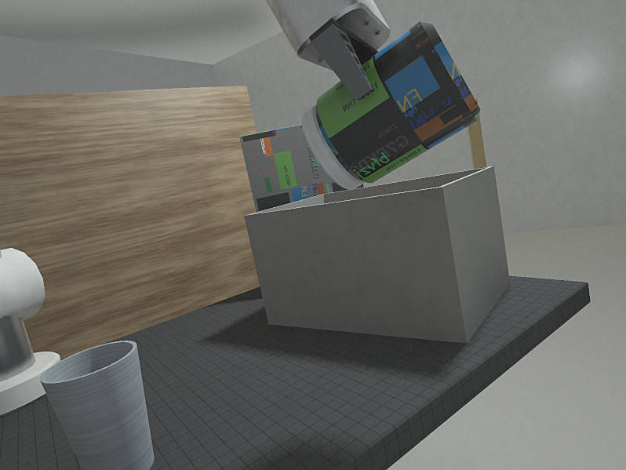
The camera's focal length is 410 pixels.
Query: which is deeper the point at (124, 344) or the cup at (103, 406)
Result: the point at (124, 344)
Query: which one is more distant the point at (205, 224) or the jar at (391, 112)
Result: the point at (205, 224)
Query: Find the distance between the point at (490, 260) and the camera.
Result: ~52.7 centimetres
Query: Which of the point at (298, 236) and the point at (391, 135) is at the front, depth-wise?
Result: the point at (391, 135)
